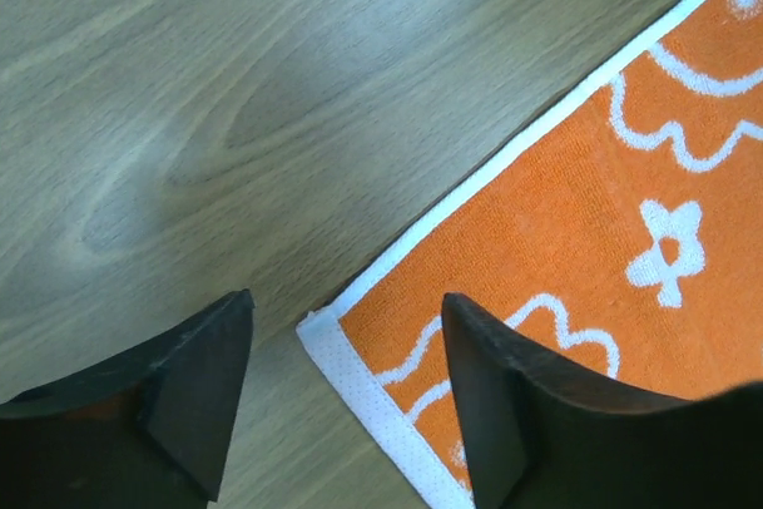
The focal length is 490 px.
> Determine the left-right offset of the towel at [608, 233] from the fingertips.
Right 0.111 meters.
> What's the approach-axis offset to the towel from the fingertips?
0.056 meters.
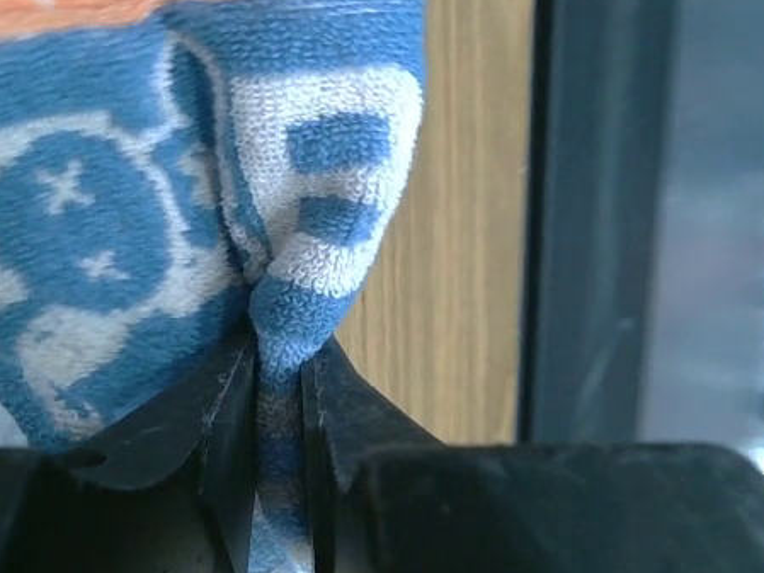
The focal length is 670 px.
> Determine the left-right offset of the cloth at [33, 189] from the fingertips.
Left 0.036 meters.
